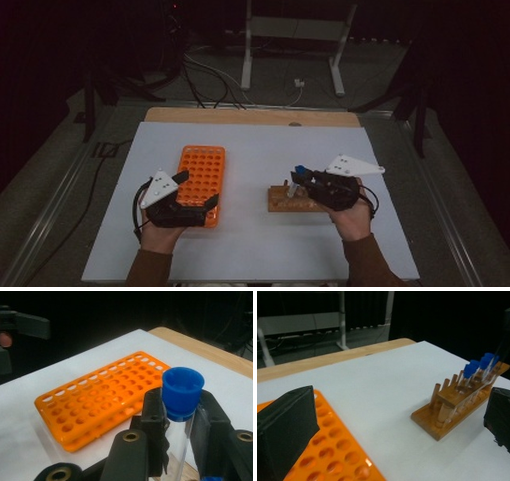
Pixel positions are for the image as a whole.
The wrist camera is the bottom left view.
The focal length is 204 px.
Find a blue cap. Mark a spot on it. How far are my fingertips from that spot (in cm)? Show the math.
Where the fingertips would meet: pixel (172, 406), depth ≈ 11.2 cm
Blue cap: pixel (182, 392), depth ≈ 6.6 cm
Ahead = object depth - fingertip depth = 6.6 - 11.2 = -4.6 cm
Right of the fingertips ≈ 0.0 cm
Down from the fingertips ≈ -0.7 cm
Total distance = √(ahead² + right² + down²) = √((-4.6)² + 0.0² + (-0.7)²) = 4.7 cm
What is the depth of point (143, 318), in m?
1.538
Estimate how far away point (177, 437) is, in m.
0.081
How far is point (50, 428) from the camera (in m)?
0.307
